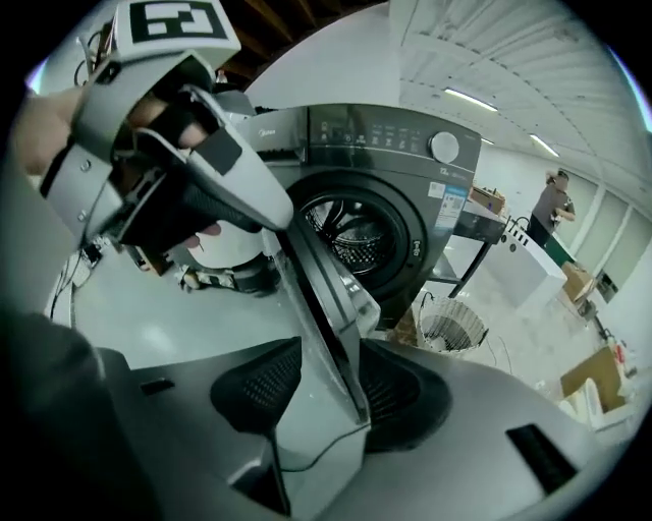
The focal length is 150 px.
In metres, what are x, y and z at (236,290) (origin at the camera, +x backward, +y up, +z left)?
(-1.004, -0.207, 0.639)

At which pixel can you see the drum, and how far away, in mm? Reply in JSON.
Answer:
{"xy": [350, 235], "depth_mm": 969}

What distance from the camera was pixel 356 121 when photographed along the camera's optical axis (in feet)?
0.813

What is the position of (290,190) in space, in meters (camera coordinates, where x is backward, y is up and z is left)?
(-0.373, 0.183, 0.092)

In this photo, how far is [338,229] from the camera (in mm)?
974

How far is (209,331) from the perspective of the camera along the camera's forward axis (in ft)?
2.770

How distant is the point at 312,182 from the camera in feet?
1.150

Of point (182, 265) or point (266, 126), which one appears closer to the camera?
point (266, 126)

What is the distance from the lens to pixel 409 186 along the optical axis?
0.308 metres

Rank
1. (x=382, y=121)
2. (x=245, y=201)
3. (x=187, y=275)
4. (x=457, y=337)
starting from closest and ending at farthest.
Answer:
(x=245, y=201), (x=382, y=121), (x=457, y=337), (x=187, y=275)

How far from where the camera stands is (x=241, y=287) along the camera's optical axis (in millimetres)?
890

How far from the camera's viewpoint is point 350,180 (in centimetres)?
32.8

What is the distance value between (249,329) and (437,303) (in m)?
1.198

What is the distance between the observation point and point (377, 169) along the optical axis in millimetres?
300

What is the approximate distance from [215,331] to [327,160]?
115.2 centimetres

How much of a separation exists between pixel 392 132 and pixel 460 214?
0.264 meters

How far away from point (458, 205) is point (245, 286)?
1060 millimetres

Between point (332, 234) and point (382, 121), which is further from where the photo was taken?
point (332, 234)
